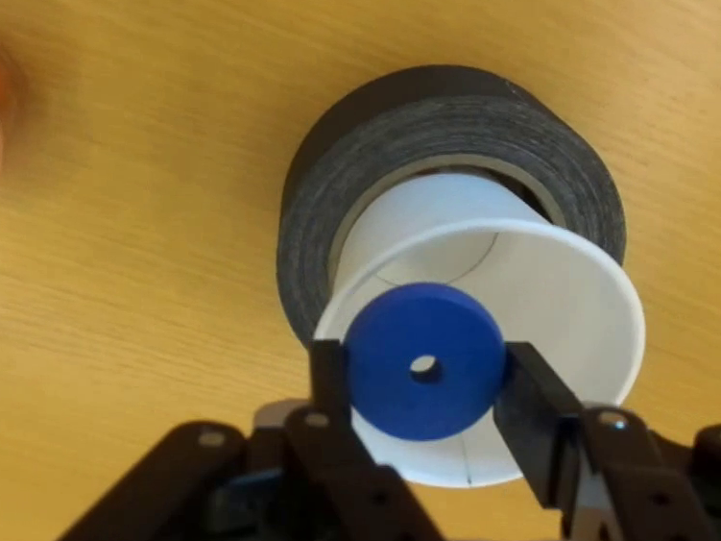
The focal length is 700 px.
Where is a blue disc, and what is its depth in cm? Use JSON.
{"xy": [422, 340], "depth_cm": 16.3}
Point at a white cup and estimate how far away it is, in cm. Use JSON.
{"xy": [448, 230], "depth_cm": 17.4}
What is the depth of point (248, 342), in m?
0.323
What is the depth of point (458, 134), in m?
0.225
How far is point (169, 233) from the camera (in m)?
0.297
